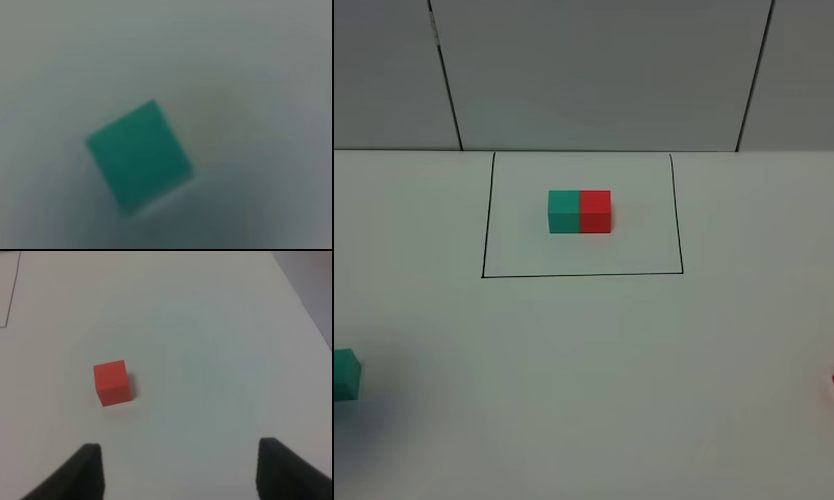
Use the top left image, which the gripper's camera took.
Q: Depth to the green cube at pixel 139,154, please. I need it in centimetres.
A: It's about 34.5 cm away.
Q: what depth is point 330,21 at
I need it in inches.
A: Around 13.7 in.
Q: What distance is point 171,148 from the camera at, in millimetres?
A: I'd estimate 345 mm.
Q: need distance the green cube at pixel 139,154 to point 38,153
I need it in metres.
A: Just about 0.065 m.
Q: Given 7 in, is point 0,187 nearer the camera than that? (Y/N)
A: N
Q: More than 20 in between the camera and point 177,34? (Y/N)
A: N
